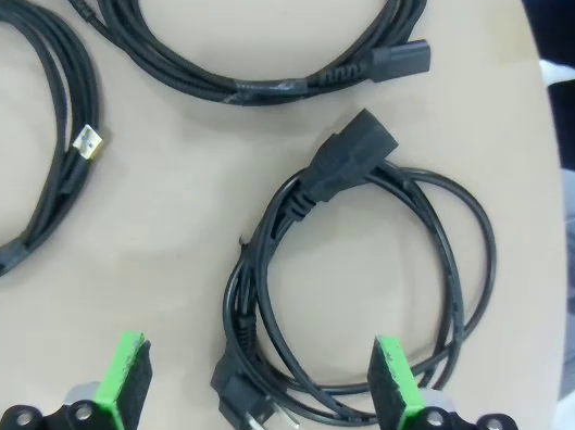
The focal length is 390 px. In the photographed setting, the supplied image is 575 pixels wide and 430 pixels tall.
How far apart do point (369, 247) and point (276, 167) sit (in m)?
0.07

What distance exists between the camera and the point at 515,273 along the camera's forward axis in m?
0.24

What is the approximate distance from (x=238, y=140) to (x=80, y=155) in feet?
0.26

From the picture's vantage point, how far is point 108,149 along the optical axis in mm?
184

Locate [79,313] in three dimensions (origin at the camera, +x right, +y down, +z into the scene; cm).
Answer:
(-11.9, 5.6, 20.0)

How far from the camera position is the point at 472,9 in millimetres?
194

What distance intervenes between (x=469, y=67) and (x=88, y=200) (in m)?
0.22

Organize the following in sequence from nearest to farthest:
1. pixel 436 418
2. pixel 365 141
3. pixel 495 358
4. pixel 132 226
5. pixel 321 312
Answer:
pixel 436 418
pixel 365 141
pixel 132 226
pixel 321 312
pixel 495 358

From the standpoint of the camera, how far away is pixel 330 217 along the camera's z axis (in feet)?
0.69

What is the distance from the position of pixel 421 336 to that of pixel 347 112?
0.14 m

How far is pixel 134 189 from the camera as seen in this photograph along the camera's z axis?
0.626ft

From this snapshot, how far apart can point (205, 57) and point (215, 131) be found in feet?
0.13

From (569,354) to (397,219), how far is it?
1835 mm

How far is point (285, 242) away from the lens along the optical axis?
0.21 m

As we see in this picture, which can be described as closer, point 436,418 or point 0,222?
point 436,418

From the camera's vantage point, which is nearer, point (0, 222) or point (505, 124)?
point (0, 222)

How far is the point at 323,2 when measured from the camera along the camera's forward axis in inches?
7.23

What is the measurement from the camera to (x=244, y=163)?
19.6cm

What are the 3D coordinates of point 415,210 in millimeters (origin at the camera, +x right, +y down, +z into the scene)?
(70, -3, 209)

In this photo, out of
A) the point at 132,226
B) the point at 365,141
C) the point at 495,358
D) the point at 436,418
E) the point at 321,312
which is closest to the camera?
the point at 436,418

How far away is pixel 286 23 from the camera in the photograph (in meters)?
0.18

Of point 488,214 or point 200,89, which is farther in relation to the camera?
point 488,214

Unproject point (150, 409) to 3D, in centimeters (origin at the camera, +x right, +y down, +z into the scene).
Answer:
(-8.7, 12.4, 22.0)
